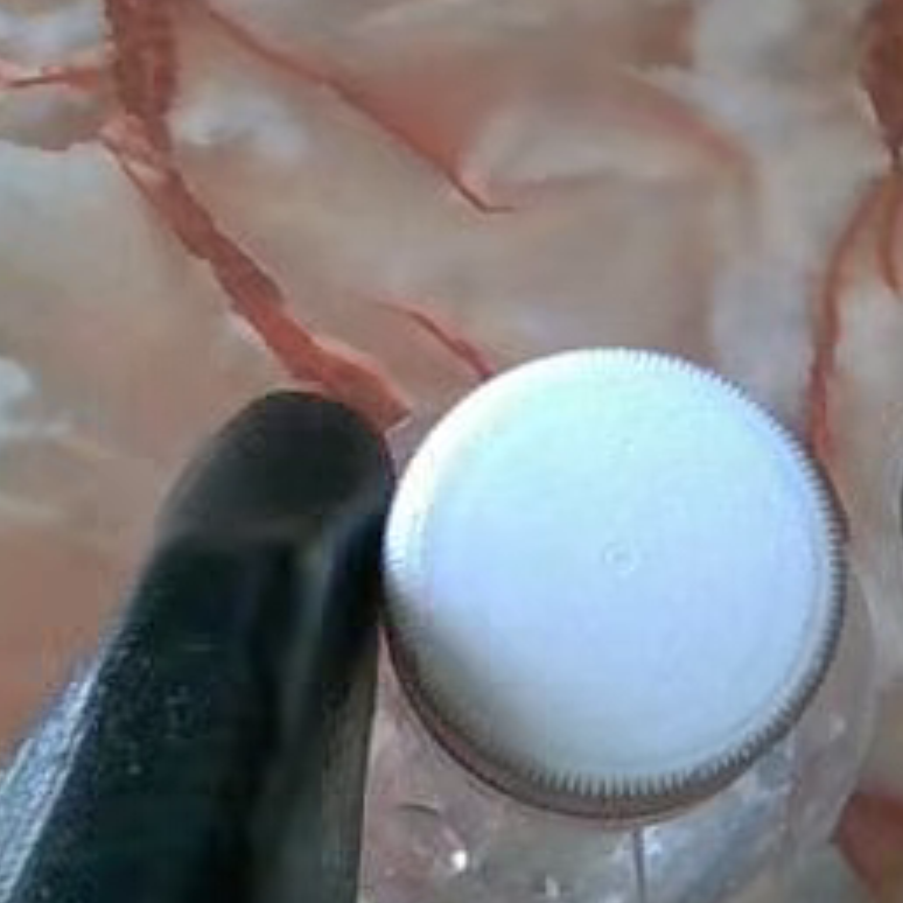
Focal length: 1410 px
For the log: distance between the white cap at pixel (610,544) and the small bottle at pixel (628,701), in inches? around 0.4 in
